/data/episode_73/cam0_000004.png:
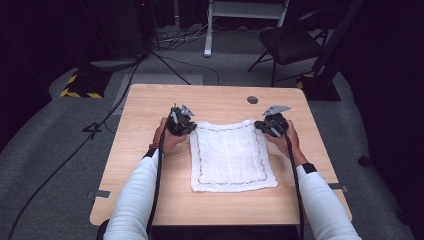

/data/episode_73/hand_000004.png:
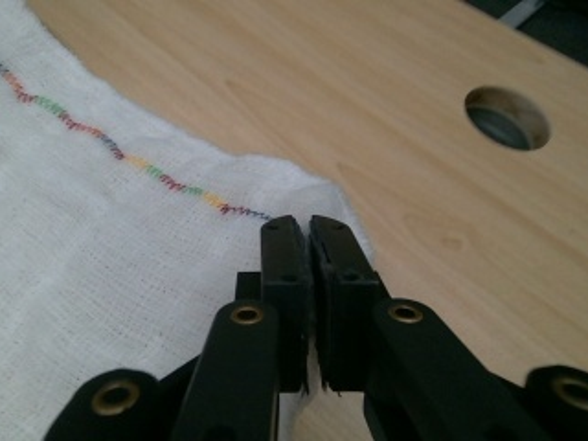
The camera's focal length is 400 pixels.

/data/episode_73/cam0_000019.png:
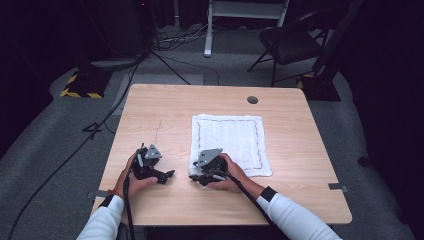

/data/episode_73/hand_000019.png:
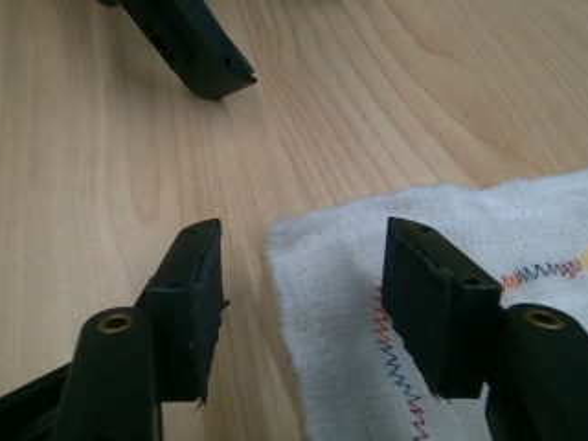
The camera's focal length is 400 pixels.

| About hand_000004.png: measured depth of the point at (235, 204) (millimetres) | 167 |
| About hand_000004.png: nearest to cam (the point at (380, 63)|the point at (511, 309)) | point at (511, 309) |
